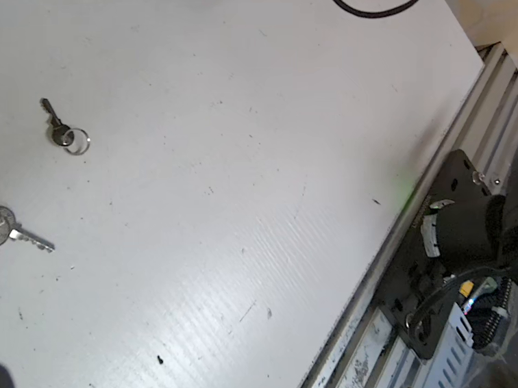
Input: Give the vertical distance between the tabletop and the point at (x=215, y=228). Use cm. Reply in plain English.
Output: Its height is 0 centimeters.
